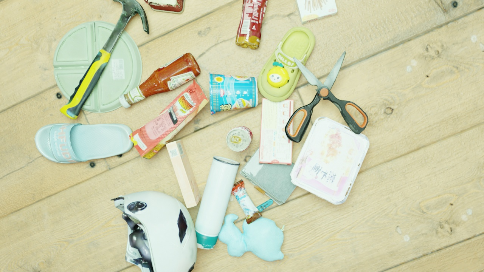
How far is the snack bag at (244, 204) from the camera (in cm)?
84.5
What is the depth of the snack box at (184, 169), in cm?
83.3
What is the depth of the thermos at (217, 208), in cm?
84.2
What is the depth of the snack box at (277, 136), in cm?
82.2
